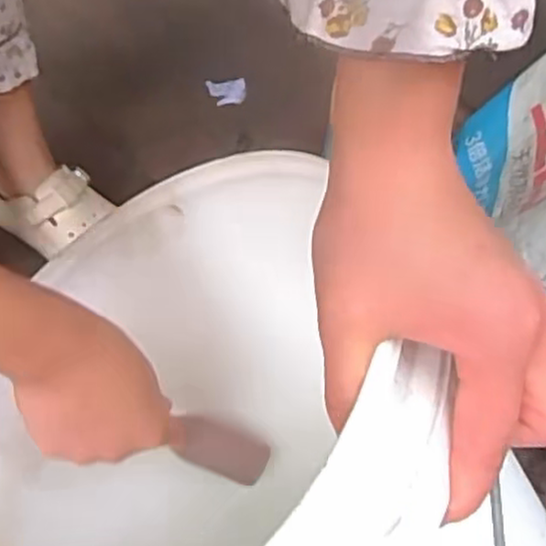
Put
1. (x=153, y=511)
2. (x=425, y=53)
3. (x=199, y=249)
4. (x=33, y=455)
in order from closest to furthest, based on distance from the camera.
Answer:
1. (x=425, y=53)
2. (x=33, y=455)
3. (x=199, y=249)
4. (x=153, y=511)

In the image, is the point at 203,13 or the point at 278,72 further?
the point at 203,13

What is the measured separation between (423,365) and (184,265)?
0.264 m

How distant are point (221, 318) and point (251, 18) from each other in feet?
2.116

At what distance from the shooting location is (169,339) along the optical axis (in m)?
0.531

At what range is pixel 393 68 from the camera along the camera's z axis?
0.840 ft

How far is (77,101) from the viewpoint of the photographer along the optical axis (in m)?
1.018

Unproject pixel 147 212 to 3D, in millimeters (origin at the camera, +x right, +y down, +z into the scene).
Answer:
(-80, -38, 449)

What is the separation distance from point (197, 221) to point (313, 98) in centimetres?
58.3

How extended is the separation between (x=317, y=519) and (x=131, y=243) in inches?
11.22

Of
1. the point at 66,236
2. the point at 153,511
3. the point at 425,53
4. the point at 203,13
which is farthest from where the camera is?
the point at 203,13

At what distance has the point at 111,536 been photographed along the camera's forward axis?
20.59 inches

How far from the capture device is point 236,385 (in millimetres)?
557

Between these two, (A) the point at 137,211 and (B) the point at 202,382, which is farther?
(B) the point at 202,382

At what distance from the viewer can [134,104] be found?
1.008 meters

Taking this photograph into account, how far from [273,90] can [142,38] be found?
256mm

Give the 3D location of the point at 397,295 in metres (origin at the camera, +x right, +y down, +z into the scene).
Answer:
(0.042, 0.008, 0.243)

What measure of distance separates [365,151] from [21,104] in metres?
0.604

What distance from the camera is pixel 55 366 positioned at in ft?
1.154

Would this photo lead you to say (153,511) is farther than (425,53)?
Yes

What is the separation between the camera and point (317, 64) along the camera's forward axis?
100.4 cm

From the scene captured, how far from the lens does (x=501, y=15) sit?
25.4cm

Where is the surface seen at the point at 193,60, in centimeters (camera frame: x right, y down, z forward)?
(-11.8, -30.9, 104.8)
